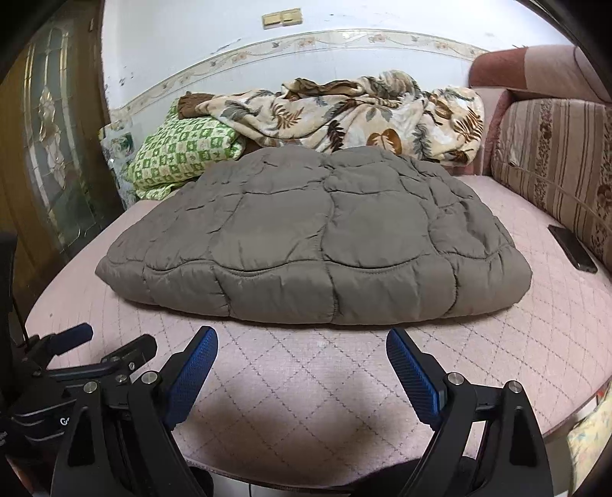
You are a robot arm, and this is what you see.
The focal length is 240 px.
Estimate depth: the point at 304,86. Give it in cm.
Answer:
67.4 cm
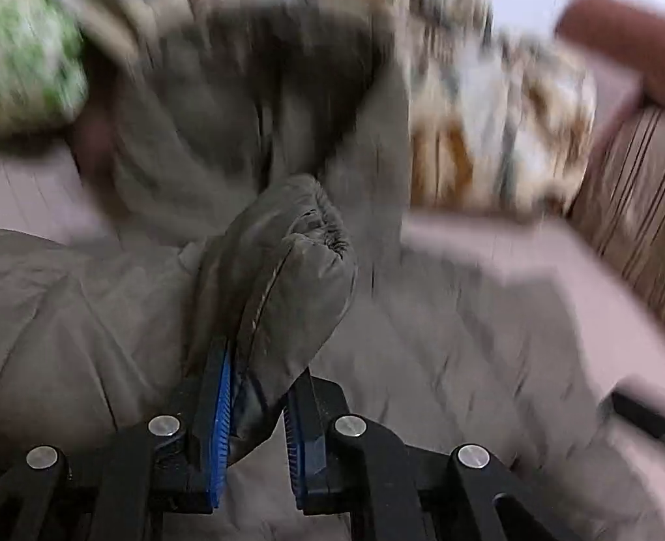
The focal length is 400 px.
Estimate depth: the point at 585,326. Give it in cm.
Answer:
44.4 cm
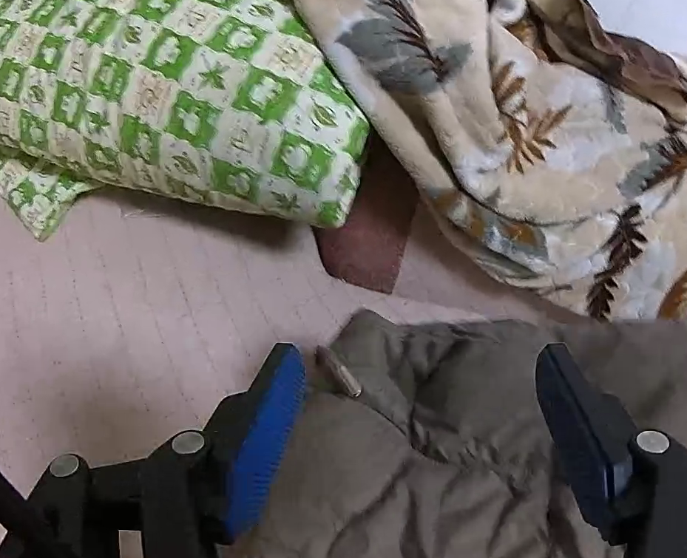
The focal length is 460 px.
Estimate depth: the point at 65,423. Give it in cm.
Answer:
30.5 cm
